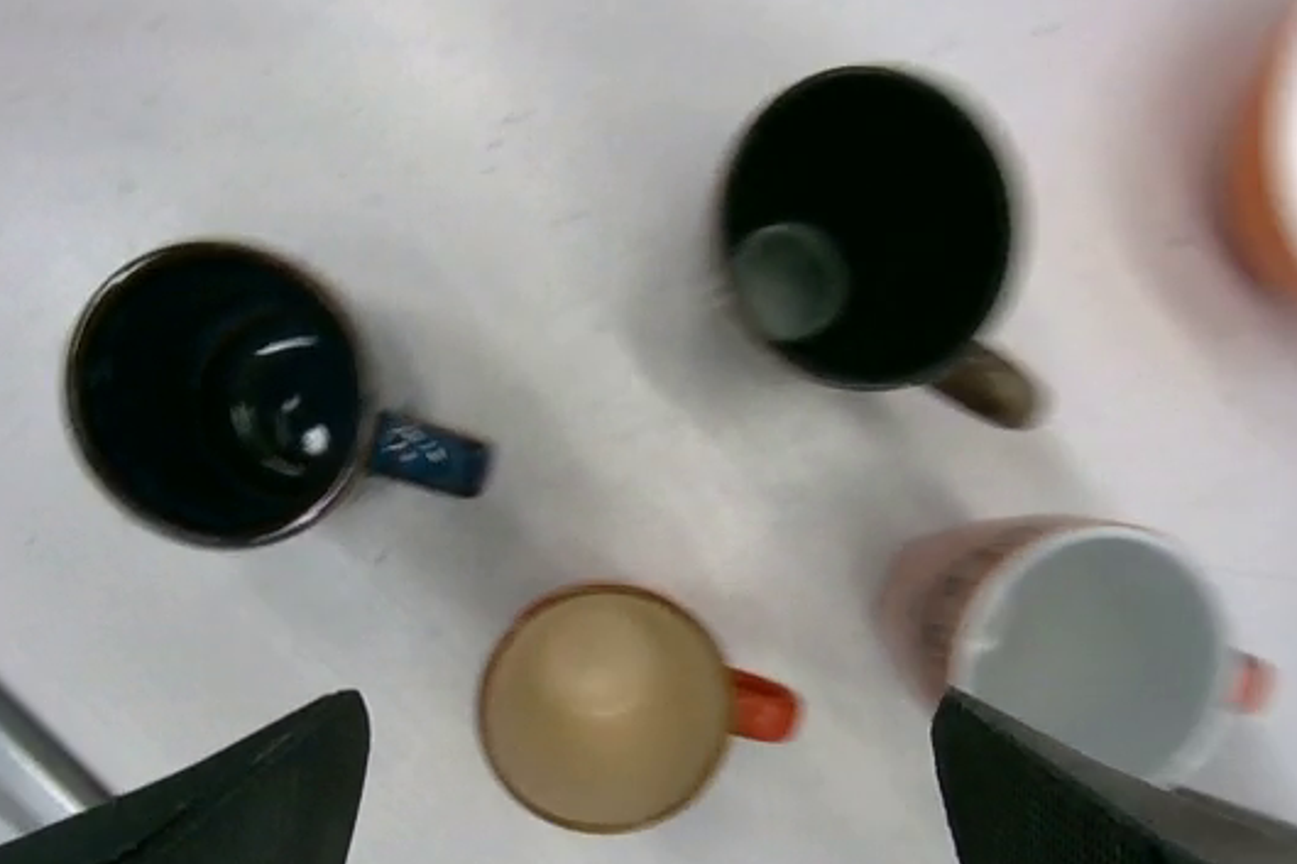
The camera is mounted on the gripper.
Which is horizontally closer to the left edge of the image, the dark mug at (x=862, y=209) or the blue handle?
the blue handle
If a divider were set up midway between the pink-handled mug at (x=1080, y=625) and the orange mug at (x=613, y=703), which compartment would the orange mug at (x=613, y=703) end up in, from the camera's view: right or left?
left
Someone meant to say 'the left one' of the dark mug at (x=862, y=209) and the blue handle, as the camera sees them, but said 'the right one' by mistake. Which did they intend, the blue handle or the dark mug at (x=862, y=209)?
the blue handle
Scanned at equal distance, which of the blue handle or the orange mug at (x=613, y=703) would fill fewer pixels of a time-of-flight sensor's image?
the blue handle
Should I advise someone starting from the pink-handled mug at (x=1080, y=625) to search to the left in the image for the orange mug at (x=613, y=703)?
yes
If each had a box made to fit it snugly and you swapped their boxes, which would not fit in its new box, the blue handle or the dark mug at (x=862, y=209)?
the dark mug
